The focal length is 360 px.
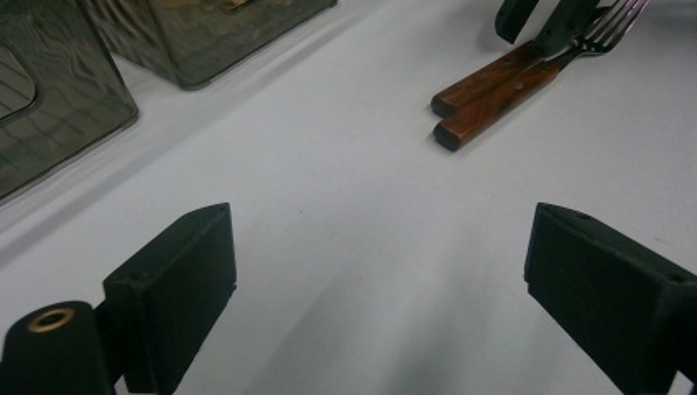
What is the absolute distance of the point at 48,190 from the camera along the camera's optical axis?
0.157 m

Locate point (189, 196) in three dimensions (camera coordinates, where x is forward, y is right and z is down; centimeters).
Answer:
(15.7, -7.0, -0.1)

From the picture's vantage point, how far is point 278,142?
0.590 ft

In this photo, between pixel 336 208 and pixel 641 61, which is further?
pixel 641 61

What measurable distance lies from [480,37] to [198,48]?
0.618 feet

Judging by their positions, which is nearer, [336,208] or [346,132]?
[336,208]

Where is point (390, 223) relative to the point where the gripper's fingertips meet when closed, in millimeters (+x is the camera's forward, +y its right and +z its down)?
(38, 8, 3)

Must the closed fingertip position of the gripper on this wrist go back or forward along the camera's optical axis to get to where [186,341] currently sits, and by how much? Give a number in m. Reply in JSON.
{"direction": "back", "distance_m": 0.043}

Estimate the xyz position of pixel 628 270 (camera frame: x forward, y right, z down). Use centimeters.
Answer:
(6.2, 4.9, 1.3)

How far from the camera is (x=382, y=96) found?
8.11 inches

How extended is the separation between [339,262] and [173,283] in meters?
0.079

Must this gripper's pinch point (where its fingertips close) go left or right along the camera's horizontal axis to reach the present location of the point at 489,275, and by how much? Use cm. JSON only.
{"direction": "right", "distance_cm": 4.5}

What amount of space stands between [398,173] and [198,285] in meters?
0.113

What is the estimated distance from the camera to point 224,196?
0.158m

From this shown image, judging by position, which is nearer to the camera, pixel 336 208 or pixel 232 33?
pixel 336 208

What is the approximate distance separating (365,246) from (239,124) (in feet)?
0.319

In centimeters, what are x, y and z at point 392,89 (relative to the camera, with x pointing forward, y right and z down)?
(21.0, 2.6, -6.4)

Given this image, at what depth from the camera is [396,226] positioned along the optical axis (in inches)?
5.93

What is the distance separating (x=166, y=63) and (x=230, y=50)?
0.037 metres

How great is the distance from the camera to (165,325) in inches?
2.50

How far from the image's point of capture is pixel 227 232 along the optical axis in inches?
3.51

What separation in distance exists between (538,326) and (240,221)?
0.121 meters

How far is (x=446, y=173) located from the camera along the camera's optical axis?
0.558 feet

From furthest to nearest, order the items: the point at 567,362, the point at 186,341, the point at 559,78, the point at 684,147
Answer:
the point at 559,78 → the point at 684,147 → the point at 567,362 → the point at 186,341

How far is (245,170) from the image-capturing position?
0.550ft

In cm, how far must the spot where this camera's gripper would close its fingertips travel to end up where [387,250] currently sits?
3.3

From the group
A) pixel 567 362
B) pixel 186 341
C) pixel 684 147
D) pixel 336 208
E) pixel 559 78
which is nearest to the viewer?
pixel 186 341
